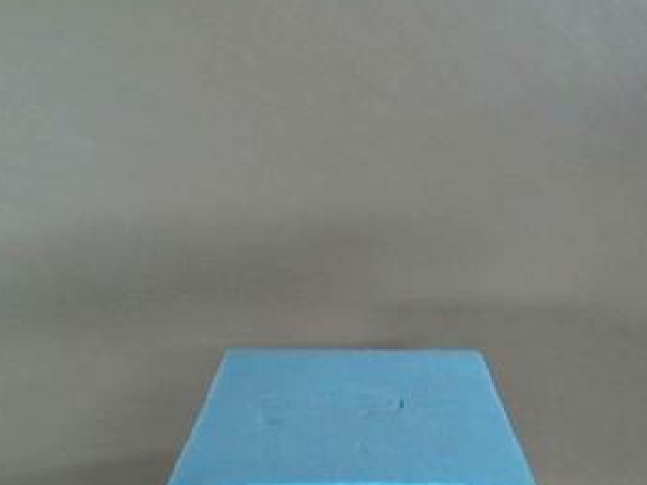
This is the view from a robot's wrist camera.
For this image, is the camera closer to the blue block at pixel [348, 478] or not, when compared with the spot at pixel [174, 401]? yes
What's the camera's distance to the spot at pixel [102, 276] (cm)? ~23.3 centimetres
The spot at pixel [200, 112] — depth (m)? ~0.222 metres
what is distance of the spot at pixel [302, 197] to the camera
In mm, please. ~222 millimetres
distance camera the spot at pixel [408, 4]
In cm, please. ~21.0 centimetres
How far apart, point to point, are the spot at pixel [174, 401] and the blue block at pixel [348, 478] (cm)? ~13.3 centimetres
